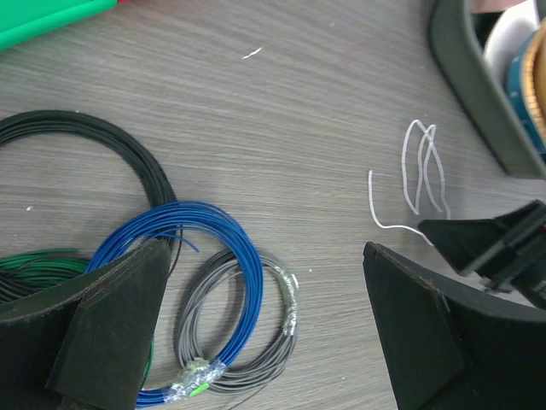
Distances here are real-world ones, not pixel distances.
The segment joining the spot at pixel (x=252, y=342) and the spot at pixel (x=160, y=191) has a length of 15.5 cm.
The distance from the camera to the spot at pixel (x=468, y=55) exceeds that to the spot at pixel (x=123, y=375) by 30.1 cm.
The spot at pixel (x=473, y=135) and the spot at pixel (x=123, y=375) are 54.6 cm apart.
Between the spot at pixel (x=468, y=55) and the spot at pixel (x=342, y=181), the distance is 23.2 cm.
Between the spot at pixel (x=473, y=135) and the spot at pixel (x=407, y=92), the object deeper in the scene is the spot at pixel (x=473, y=135).
The range offset of the spot at pixel (x=252, y=342) beyond the spot at pixel (x=160, y=191) is 4.8 cm.
The distance between the camera and the spot at pixel (x=342, y=181) comes out to 36.0 cm.
